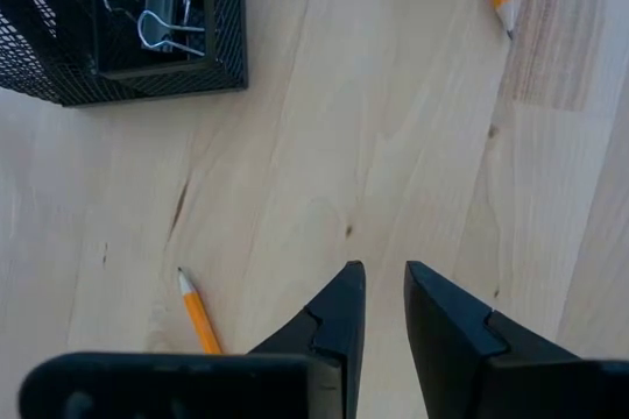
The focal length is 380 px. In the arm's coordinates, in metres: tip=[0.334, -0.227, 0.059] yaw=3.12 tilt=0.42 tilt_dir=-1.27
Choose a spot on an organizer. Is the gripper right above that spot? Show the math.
Organizer: at (114, 47)
Spot straight below the gripper: (381, 261)
Error right in the image ≈ -0.112 m
Error up in the image ≈ 0.095 m
Image right, in the arm's axes = (cos(yaw), sin(yaw)) = (cos(3.12), sin(3.12)) = (-1.000, 0.022)
Image up, in the arm's axes = (-sin(yaw), cos(yaw)) = (-0.022, -1.000)
Move = error right × image right + error up × image up = -0.112 × (-1.000, 0.022) + 0.095 × (-0.022, -1.000) = (0.110, -0.097) m
New position = tip + move = (0.334, -0.227) + (0.110, -0.097) = (0.444, -0.324) m
Distance to move = √(0.110² + (-0.097)²) = 0.147 m
Lined up (within 0.02 m)? 0.147 ≥ 0.02, so no
